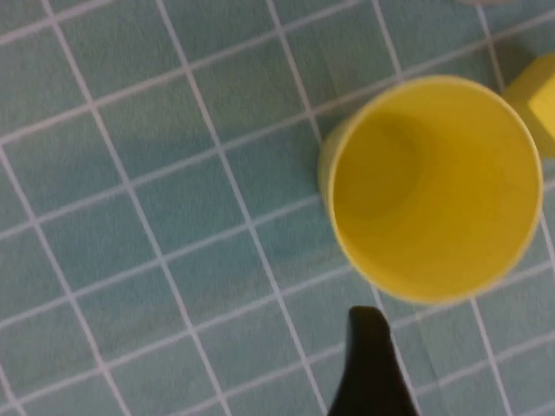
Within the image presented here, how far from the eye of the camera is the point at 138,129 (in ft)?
0.831

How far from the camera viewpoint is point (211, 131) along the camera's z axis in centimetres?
25.6

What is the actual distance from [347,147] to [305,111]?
28 millimetres

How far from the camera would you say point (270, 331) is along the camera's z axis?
27.4cm

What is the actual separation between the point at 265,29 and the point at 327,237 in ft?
0.349

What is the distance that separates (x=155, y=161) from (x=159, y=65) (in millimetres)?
45

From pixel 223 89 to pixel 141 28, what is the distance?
4.6 cm

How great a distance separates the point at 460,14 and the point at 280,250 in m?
0.145

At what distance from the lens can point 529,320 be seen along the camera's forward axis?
0.287 metres

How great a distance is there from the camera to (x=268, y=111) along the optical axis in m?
0.257

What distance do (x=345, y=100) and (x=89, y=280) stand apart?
6.06 inches

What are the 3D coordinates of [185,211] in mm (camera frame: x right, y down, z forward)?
(-46, -1, 261)

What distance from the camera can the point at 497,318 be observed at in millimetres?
285

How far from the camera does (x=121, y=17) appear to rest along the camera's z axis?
24.5cm

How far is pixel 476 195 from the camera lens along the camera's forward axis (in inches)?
8.94

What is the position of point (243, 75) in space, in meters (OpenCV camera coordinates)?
(-0.017, -0.066, 0.254)

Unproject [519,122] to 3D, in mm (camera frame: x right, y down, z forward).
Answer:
(86, -33, 190)

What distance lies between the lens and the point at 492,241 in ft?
0.684
